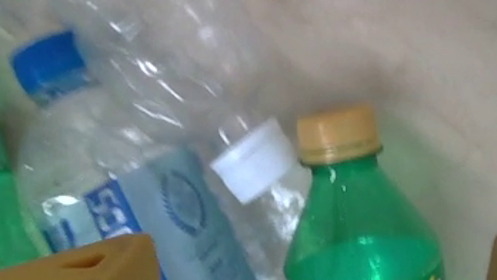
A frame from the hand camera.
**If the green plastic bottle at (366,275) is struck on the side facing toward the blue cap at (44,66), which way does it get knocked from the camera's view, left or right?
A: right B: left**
A

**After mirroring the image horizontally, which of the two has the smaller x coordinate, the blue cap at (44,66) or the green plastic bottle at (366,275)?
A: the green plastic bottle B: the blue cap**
A

